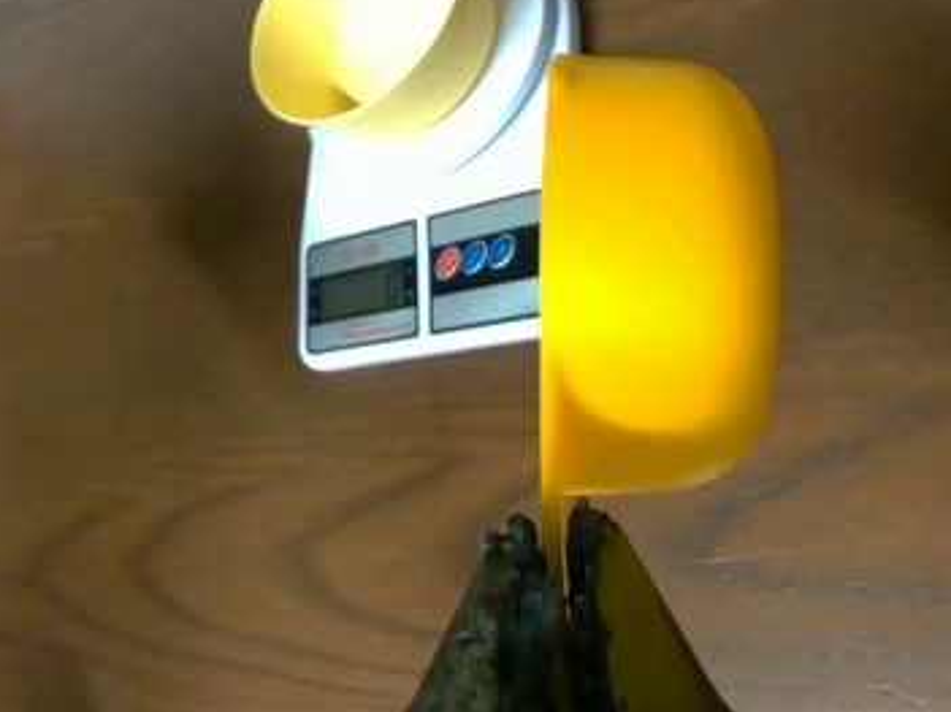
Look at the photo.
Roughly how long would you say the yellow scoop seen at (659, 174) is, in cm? 5.2
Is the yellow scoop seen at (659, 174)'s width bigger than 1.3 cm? Yes
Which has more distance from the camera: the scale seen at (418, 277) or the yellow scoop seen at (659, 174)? scale
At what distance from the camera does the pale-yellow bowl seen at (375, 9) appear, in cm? 42.7
